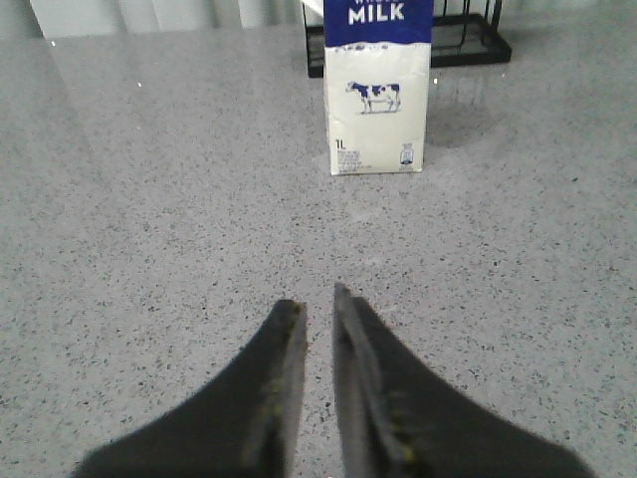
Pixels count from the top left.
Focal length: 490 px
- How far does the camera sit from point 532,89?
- 49.1 cm.
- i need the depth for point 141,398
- 26.0 cm.
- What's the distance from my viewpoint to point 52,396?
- 26.4 cm.
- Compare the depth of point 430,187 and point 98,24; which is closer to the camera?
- Point 430,187.
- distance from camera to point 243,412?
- 6.8 cm.
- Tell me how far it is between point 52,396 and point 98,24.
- 58.2 cm.
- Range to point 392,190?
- 38.0 cm.
